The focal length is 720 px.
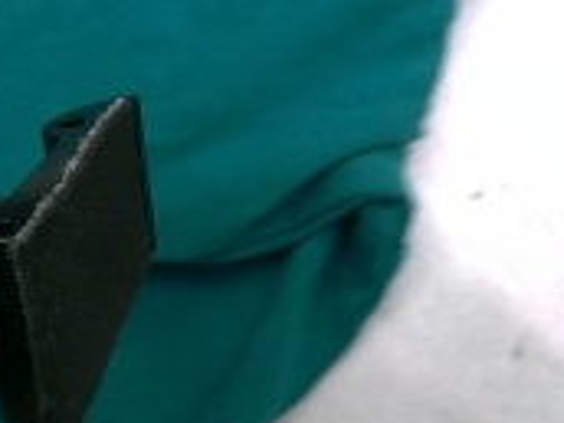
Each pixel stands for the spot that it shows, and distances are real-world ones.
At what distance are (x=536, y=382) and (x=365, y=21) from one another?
9.0 cm

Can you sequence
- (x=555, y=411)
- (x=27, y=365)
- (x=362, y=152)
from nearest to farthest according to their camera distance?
(x=27, y=365)
(x=555, y=411)
(x=362, y=152)

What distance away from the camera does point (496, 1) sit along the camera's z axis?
0.568 feet

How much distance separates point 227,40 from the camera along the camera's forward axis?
0.536 feet

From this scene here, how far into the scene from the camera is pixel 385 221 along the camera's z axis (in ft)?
0.45

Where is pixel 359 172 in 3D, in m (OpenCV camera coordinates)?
(0.016, -0.008, 0.141)

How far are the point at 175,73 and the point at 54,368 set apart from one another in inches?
3.69

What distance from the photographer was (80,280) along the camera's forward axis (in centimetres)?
8.4

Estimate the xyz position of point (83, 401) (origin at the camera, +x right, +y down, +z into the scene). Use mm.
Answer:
(-23, 22, 85)

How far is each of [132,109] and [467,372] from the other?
72mm

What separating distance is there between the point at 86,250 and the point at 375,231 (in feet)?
0.21

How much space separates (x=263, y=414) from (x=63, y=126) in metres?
0.06

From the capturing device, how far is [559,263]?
134 mm

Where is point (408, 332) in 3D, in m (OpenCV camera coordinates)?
(0.023, 0.022, 0.130)

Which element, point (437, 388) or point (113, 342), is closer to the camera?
point (113, 342)

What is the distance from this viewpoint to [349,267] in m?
0.14

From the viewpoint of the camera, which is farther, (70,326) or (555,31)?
(555,31)

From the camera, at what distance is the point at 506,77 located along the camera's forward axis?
0.16 metres

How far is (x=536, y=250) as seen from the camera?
0.446 feet

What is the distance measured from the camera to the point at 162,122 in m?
0.15

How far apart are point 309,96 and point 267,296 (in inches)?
1.85

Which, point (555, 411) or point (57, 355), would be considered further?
point (555, 411)

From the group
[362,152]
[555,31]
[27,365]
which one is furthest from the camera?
[555,31]
